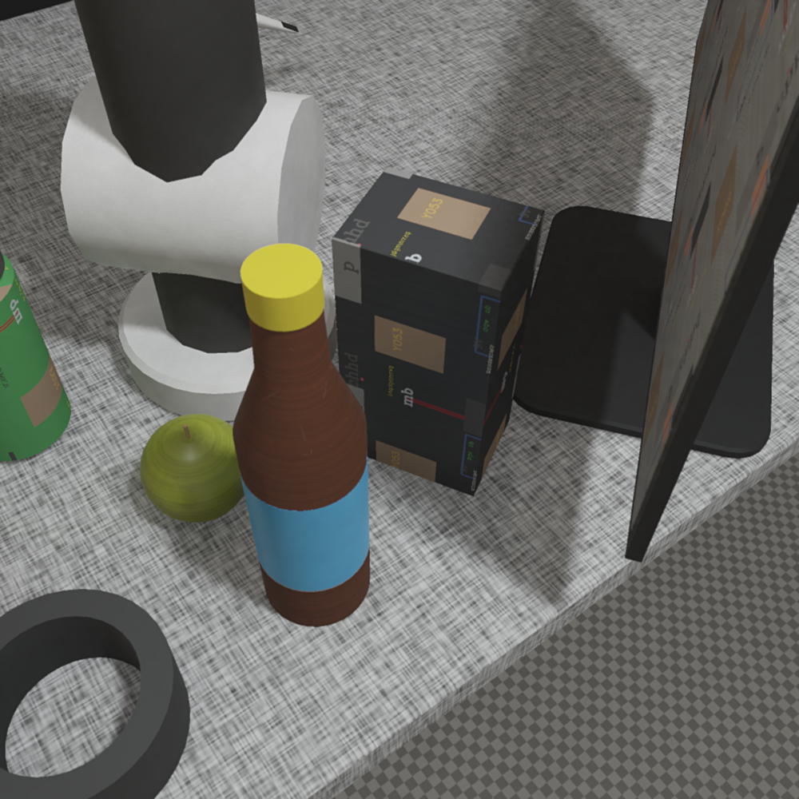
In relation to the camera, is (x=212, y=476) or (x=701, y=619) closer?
(x=212, y=476)

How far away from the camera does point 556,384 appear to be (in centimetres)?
58.8

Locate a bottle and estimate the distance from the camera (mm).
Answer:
(301,446), 371 mm

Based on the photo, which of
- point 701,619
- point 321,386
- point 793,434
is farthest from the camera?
point 701,619

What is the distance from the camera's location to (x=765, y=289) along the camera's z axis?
650mm

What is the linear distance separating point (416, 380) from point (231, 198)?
0.449ft

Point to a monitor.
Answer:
[703,278]

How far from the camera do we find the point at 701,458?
1.847 feet

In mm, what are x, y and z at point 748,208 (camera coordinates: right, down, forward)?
(115, -63, 293)

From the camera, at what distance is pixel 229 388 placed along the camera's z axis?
1.811 ft

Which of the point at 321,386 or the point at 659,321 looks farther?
the point at 659,321

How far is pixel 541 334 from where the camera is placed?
618 mm

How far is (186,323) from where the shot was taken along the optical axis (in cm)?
55.3

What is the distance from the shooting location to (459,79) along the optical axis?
0.850 m

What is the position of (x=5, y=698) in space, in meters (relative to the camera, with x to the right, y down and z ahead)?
(-0.195, 0.148, 0.442)

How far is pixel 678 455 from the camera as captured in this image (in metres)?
0.356

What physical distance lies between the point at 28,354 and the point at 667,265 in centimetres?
37.7

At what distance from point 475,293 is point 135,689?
26.8 centimetres

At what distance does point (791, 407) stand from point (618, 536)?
16.5 centimetres
